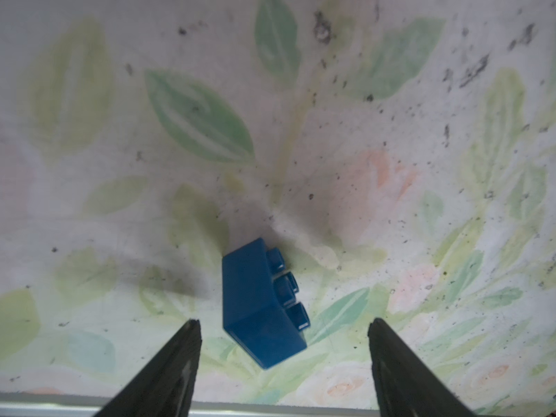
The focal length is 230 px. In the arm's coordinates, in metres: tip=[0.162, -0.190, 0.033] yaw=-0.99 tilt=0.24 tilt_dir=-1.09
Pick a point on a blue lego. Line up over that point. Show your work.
Blue lego: at (265, 319)
Spot straight below the gripper: (284, 336)
Error right in the picture: about -0.007 m
Error up in the picture: about 0.022 m
Picture right, in the arm's axes = (cos(yaw), sin(yaw)) = (cos(-0.99), sin(-0.99)) = (0.549, -0.836)
Picture up, in the arm's axes = (-sin(yaw), cos(yaw)) = (0.836, 0.549)
Move = error right * picture right + error up * picture up = -0.007 * (0.549, -0.836) + 0.022 * (0.836, 0.549) = (0.015, 0.018) m
New position = tip + move = (0.162, -0.190) + (0.015, 0.018) = (0.177, -0.172) m
Distance to move = sqrt(0.015^2 + 0.018^2) = 0.023 m
Lined up before moving (within 0.02 m)? 0.023 >= 0.02, so no
